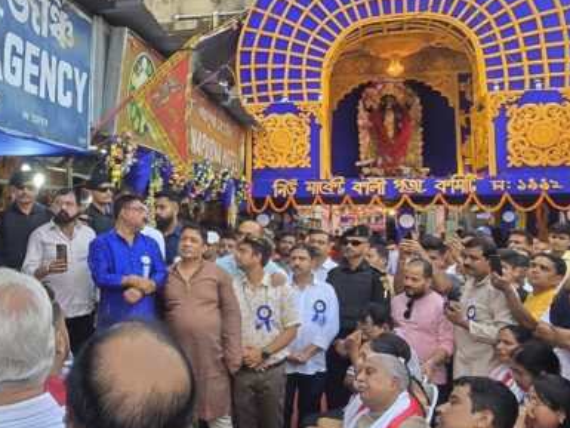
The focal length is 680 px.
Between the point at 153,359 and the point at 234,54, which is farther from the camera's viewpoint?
the point at 234,54

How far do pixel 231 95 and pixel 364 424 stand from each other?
8890mm

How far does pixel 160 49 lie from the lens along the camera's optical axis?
746cm

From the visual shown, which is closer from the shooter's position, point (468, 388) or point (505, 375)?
point (468, 388)

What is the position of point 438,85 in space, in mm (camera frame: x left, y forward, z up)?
(-4288, 21046, 3786)

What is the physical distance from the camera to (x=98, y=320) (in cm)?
448

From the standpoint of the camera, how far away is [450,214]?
821 inches

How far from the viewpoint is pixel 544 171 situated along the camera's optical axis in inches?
574

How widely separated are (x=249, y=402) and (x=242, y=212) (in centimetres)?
976

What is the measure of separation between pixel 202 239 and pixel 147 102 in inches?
112

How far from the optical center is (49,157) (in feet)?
20.0

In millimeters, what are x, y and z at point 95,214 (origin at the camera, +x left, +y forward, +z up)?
(1559, 5423, -3)

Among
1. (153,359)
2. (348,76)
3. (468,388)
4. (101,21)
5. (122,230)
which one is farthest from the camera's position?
(348,76)

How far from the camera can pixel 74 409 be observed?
45.3 inches

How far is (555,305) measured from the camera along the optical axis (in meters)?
4.17

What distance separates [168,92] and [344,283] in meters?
3.08

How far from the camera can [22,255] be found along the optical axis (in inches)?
193

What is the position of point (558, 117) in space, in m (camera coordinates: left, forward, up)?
(-5.22, 14.79, 1.94)

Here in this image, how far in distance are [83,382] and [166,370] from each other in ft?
0.47

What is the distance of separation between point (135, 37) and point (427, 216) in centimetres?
1489

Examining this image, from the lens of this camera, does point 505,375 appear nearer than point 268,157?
Yes

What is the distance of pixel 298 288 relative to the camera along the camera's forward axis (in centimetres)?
521

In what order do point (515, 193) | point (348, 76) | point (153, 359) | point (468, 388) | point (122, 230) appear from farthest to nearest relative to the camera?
1. point (348, 76)
2. point (515, 193)
3. point (122, 230)
4. point (468, 388)
5. point (153, 359)
